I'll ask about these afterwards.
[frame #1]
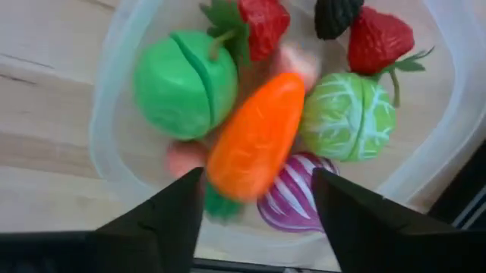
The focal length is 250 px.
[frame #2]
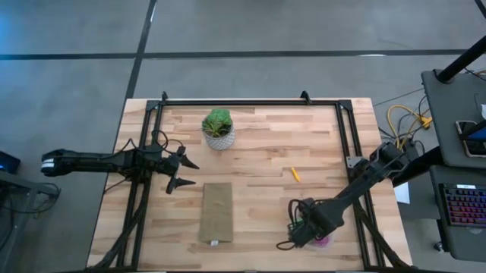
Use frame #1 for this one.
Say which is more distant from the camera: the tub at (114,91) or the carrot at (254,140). The tub, by depth.
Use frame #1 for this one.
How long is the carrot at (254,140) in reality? 0.071 m end to end.
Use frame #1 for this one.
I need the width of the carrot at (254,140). The carrot at (254,140): about 0.033 m.
